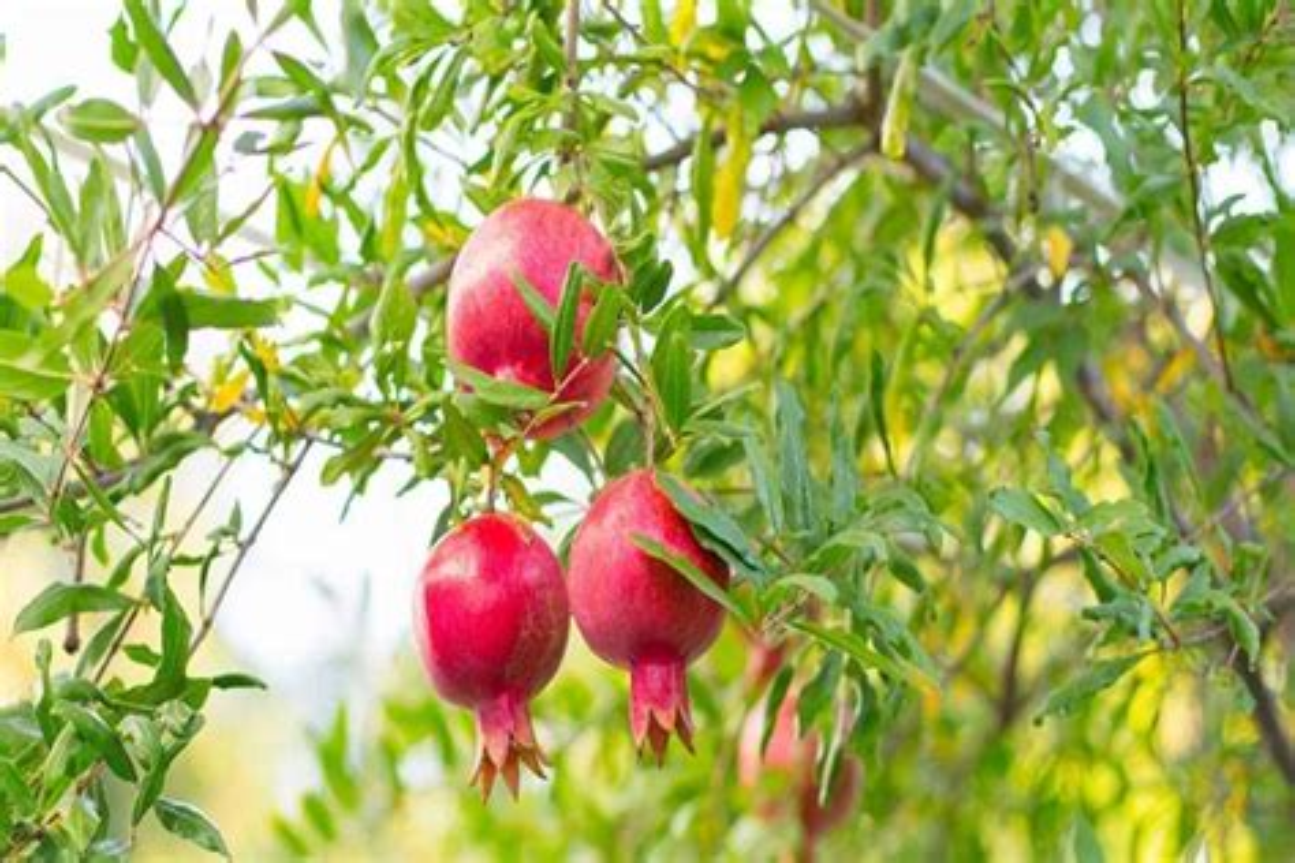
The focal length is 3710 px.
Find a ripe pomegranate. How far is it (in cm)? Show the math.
Location: (493, 634)
Opposite edges: (484, 517), (514, 796)
Span in pixels = sqrt((514 - 484)^2 + (796 - 517)^2) = 281 px
Real span: about 10.6 cm
Depth = focal length * real span / span in pixels = 3710 * 10.6 / 281 = 140.0 cm
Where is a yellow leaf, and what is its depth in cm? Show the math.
Location: (730, 176)
Opposite edges: (722, 236), (739, 110)
Span in pixels = sqrt((739 - 722)^2 + (236 - 110)^2) = 127 px
Real span: about 6.2 cm
Depth = focal length * real span / span in pixels = 3710 * 6.2 / 127 = 181.1 cm
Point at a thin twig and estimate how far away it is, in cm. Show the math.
Location: (247, 547)
Opposite edges: (189, 654), (307, 441)
Span in pixels = sqrt((307 - 189)^2 + (654 - 441)^2) = 244 px
Real span: about 10.4 cm
Depth = focal length * real span / span in pixels = 3710 * 10.4 / 244 = 158.1 cm
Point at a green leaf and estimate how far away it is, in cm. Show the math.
Location: (793, 457)
Opposite edges: (782, 380), (801, 528)
Span in pixels = sqrt((801 - 782)^2 + (528 - 380)^2) = 149 px
Real span: about 6.1 cm
Depth = focal length * real span / span in pixels = 3710 * 6.1 / 149 = 151.9 cm
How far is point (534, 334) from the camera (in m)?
1.383
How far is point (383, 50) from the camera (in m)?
1.585
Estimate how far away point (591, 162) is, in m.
1.496
